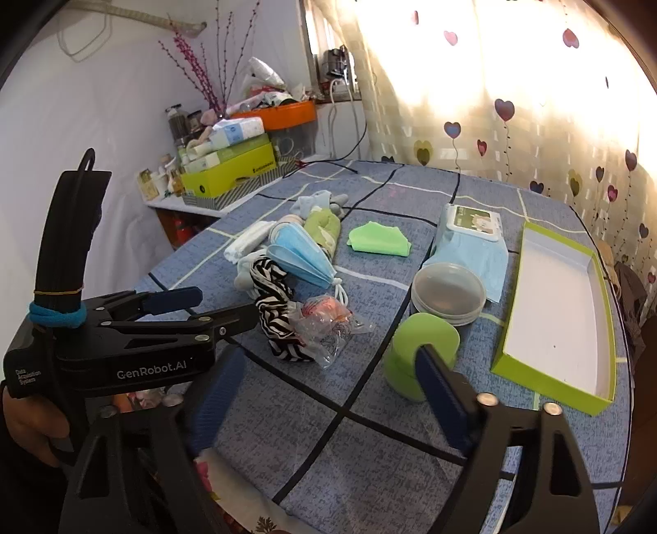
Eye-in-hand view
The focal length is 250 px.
Query: how much further back is the point at (525, 203) compared to the point at (122, 370)
Use meters.
Result: 0.350
Query: Is distance camera to the point at (269, 263) smaller than 0.6 m?
Result: yes
Query: Compute the depth of the point at (264, 326) in camera coordinates. Use meters.
Result: 0.220
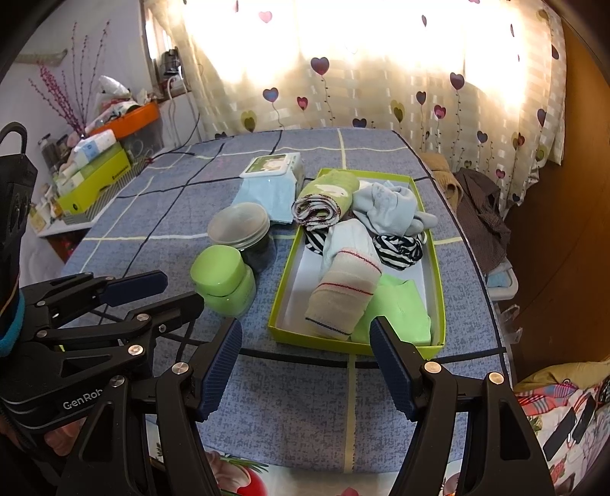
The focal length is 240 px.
Query: how much further back is the point at (463, 171) compared to the point at (152, 277)
Use meters.
Result: 0.553
Query: Is distance camera to the point at (445, 127) smaller than 0.31 m?
Result: no
Query: Compute the depth of the point at (115, 150) in camera coordinates. Use meters.
Result: 0.535
